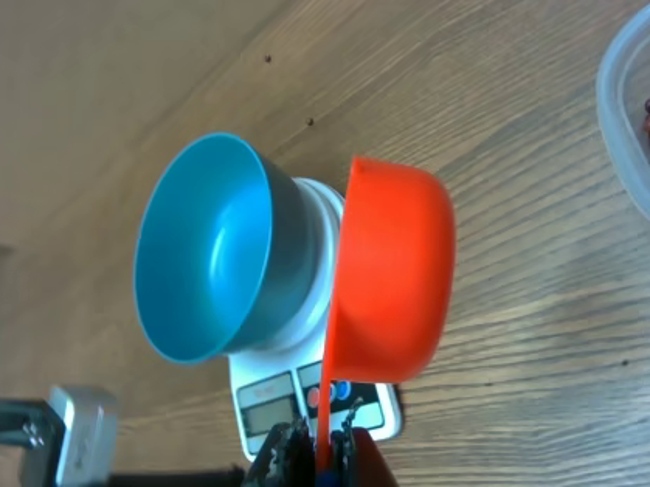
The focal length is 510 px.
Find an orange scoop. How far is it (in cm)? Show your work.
Position in the image: (390, 301)
Endpoints: (378, 381), (408, 166)
Apparent size = √((408 − 378)² + (381 − 166)²) = 217 px
True size ≈ 5.3 cm
Depth = focal length × true size ÷ apparent size = 510 × 5.3 ÷ 217 = 12.5 cm
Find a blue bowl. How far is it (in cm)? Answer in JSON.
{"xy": [224, 264], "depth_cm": 43.3}
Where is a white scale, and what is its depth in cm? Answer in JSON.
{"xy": [280, 394], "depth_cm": 39.2}
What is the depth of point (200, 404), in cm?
48.8
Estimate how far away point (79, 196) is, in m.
0.767
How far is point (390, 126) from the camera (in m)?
0.396
